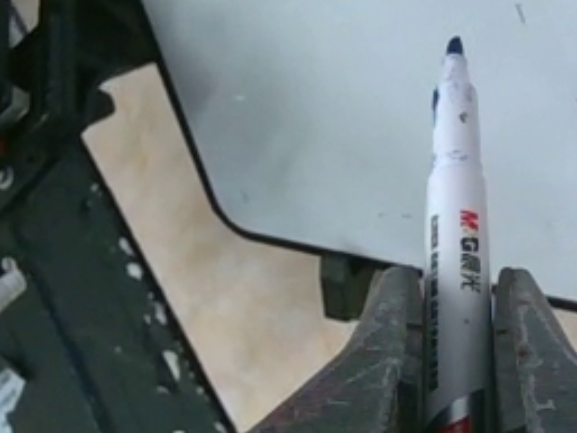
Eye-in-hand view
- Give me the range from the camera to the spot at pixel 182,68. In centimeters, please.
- About 44.5 centimeters
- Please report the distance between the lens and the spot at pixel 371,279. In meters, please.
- About 0.450 meters
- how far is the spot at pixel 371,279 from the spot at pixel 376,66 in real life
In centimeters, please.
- About 13.0 centimeters
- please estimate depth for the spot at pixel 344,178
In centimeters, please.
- About 40.1 centimeters
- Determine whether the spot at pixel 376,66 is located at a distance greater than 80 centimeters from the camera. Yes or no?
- No
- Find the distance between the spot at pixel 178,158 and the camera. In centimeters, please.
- About 56.0 centimeters
